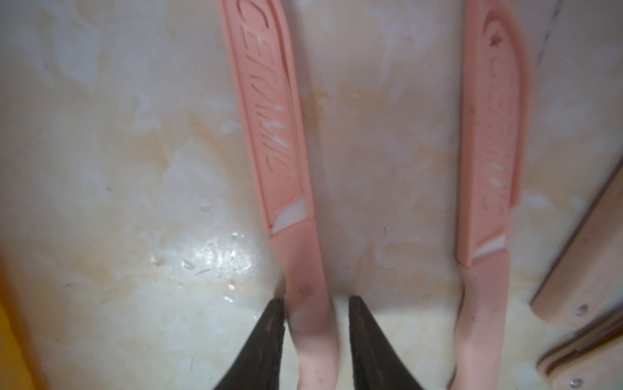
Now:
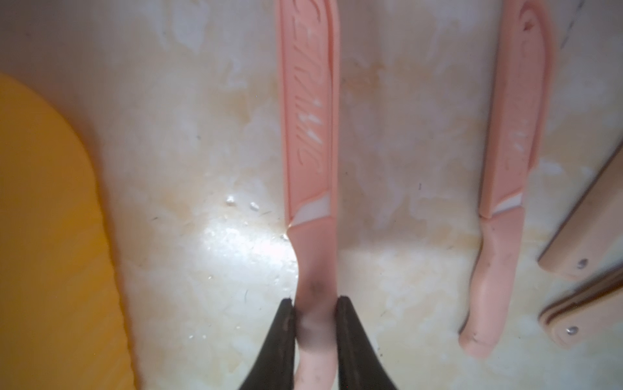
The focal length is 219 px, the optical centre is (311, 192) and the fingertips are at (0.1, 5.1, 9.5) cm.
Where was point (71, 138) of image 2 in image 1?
out of view
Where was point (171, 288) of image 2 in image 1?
[99, 362]
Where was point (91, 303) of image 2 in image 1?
out of view
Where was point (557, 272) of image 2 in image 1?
[553, 321]
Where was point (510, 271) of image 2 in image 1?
[499, 323]
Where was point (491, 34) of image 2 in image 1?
[453, 48]
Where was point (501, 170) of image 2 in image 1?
[479, 209]
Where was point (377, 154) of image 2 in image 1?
[330, 196]
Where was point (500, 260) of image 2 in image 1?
[486, 313]
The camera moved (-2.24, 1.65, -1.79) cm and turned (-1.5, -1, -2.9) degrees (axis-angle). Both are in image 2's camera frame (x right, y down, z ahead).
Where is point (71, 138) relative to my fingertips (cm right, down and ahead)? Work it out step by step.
In image 1: out of view, so can't triangulate
Depth by eye ≈ 9.3 cm
Right of the camera = (x − centre x) × depth ÷ focal length = (71 − 311) × 9.3 ÷ 219 = -10.2 cm
Down from the camera = (y − centre y) × depth ÷ focal length = (138 − 192) × 9.3 ÷ 219 = -2.3 cm
Offset = (right, down, depth) − fingertips = (-10.2, -2.3, 9.3) − (0.1, 5.1, 9.5) = (-10.3, -7.4, -0.2) cm
Would the fingertips close on that exact spot? no
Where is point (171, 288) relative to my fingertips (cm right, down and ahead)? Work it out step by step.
In image 1: (99, 362)
Lens distortion: small
Corrected for the turn = (99, 362) rotated by (1.5, 1, 2.9) degrees = (102, 340)
Shift in x = 102 − 171 = -69 px
Pixels from centre = 102 − 311 = -209 px
Depth = (focal length × move right − pixels from centre × move ahead) ÷ shift = (219 × (-2.24) − (-209) × (-1.79)) ÷ (-69) = (-490.56 − 374.11) ÷ (-69) = -864.67 ÷ (-69) = 12.5 cm
Right of the camera ≈ -8.1 cm
Down from the camera ≈ 5.1 cm
Offset = (right, down, depth) − fingertips = (-8.1, 5.1, 12.5) − (0.1, 5.1, 9.5) = (-8.2, 0.0, 3.0) cm
Would the fingertips close on that exact spot? no
